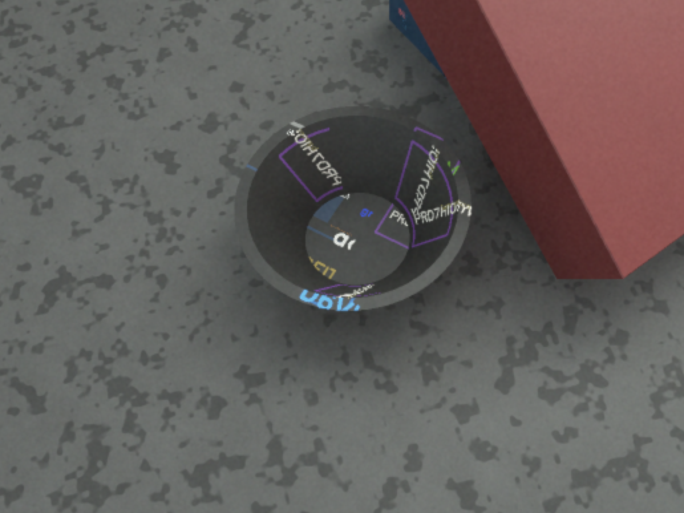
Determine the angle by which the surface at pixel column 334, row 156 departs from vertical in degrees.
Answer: Approx. 32°
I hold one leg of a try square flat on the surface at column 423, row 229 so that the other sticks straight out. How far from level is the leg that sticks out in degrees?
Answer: Approx. 32°
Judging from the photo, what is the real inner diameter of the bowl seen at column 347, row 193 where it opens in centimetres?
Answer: Approx. 8.2 cm
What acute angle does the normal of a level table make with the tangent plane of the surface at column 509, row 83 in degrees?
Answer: Approx. 0°
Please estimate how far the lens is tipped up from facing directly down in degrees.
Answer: Approx. 27°
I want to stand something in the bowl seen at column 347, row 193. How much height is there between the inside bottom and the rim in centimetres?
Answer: Approx. 3.0 cm
